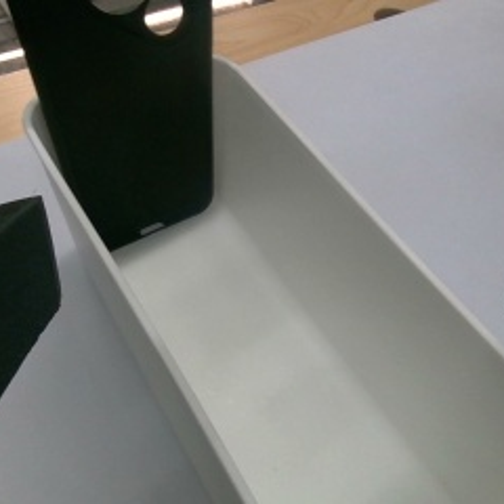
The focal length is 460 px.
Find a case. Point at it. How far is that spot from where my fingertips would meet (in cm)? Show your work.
Where the fingertips would meet: at (274, 232), depth ≈ 10.8 cm
Case: at (118, 116), depth ≈ 20.2 cm
Forward = object depth − fingertip depth = 20.2 − 10.8 = 9.4 cm
Right of the fingertips ≈ -6.5 cm
Down from the fingertips ≈ -5.6 cm
Straight-line distance = √(forward² + right² + down²) = √(9.4² + (-6.5)² + (-5.6)²) = 12.7 cm
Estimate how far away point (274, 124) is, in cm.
20.0
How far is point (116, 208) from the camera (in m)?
0.236
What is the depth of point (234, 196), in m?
0.259
